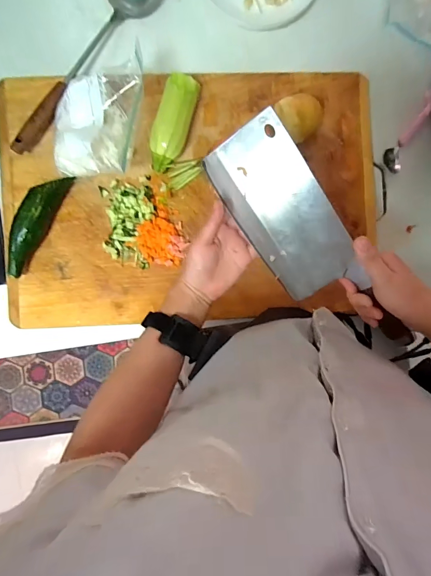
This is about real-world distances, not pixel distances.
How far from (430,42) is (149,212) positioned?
1.685 ft

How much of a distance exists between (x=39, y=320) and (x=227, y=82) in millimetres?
451

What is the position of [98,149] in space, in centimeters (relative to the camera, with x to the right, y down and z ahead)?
(-15.9, -18.9, 47.5)

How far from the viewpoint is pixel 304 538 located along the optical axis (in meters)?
0.180

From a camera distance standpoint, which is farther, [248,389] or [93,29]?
[93,29]

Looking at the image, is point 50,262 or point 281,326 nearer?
point 281,326

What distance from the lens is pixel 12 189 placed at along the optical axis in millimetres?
531

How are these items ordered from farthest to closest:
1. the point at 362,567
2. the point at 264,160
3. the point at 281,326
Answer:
1. the point at 281,326
2. the point at 264,160
3. the point at 362,567

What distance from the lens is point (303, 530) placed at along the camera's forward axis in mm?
183

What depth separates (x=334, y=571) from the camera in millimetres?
165

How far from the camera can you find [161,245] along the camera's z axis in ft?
1.688

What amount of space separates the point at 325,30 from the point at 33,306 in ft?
2.070

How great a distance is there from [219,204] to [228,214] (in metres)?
0.021

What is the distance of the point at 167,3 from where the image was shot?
521 millimetres

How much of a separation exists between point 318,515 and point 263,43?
0.619 metres

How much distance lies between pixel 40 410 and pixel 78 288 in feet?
3.439

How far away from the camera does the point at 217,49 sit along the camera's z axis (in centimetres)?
53.3

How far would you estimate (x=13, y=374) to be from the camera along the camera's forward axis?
1.339 meters

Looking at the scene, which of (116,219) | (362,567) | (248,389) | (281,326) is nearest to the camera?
(362,567)

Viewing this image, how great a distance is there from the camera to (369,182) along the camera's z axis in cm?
53.1

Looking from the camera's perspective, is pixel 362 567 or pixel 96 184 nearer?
pixel 362 567

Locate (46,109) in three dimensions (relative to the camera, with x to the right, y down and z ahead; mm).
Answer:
(-235, -249, 488)

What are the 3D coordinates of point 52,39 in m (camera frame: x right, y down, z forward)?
(-0.252, -0.383, 0.536)
